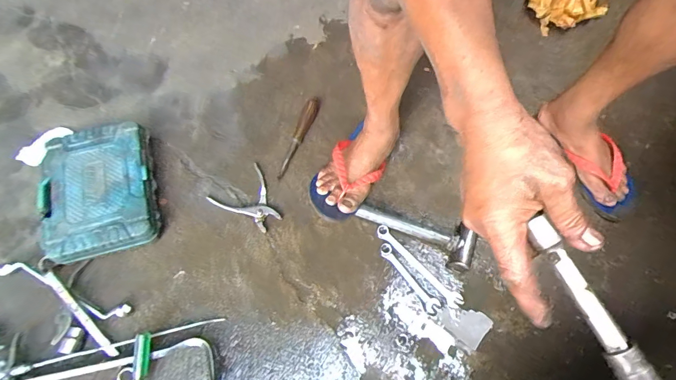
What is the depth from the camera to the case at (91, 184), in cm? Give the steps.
Edges: (100, 125), (100, 255)
True size across the view ≈ 24.1 cm
Size in pixels = 255 − 125 = 130 px
Focal length ≈ 390 px
Depth = focal length × true size / size in pixels = 390 × 24.1 / 130 = 72.3 cm
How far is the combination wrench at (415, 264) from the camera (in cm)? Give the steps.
Edges: (377, 227), (460, 304)
True size across the view ≈ 20.9 cm
Size in pixels = √((460 − 377)² + (304 − 227)²) = 113 px
Depth = focal length × true size / size in pixels = 390 × 20.9 / 113 = 72.1 cm
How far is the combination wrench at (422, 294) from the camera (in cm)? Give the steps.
Edges: (380, 247), (437, 312)
True size across the view ≈ 15.8 cm
Size in pixels = √((437 − 380)² + (312 − 247)²) = 86 px
Depth = focal length × true size / size in pixels = 390 × 15.8 / 86 = 71.7 cm
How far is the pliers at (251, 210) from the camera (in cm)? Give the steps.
Edges: (205, 197), (282, 219)
True size across the view ≈ 15.3 cm
Size in pixels = √((282 − 205)² + (219 − 197)²) = 80 px
Depth = focal length × true size / size in pixels = 390 × 15.3 / 80 = 74.6 cm
